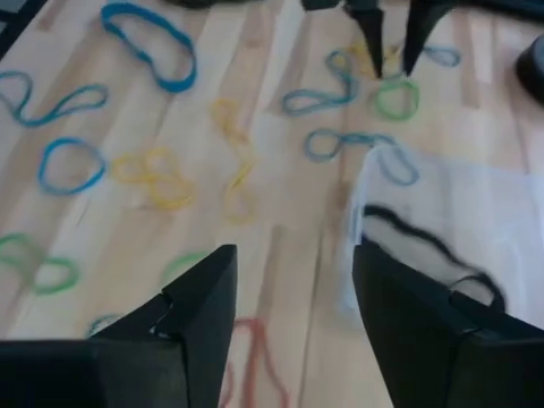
the point at (164,136)/the point at (211,306) closer to camera	the point at (211,306)
sensor-to-bin at (475,228) distance	37 centimetres
the point at (36,50) depth value	40 centimetres
depth of the point at (479,145)	42 centimetres
lens-to-point at (265,206) distance	35 centimetres
